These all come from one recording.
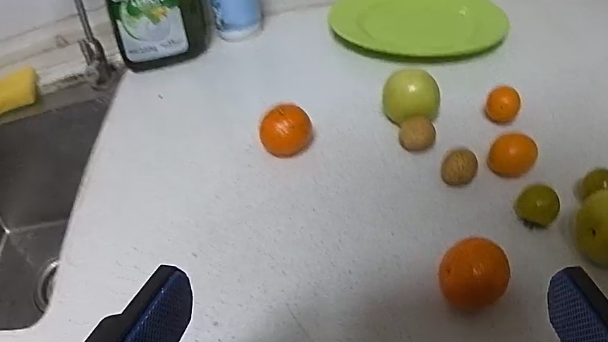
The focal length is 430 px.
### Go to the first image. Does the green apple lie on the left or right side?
right

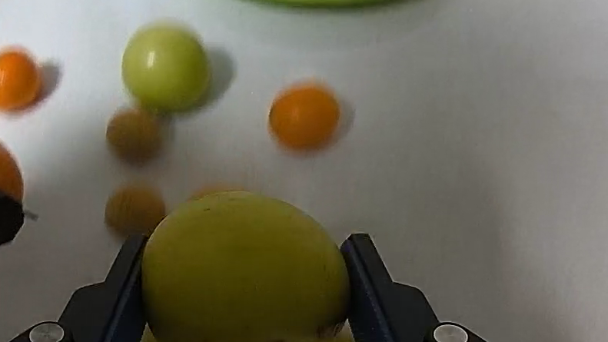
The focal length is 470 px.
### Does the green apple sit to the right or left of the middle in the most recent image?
left

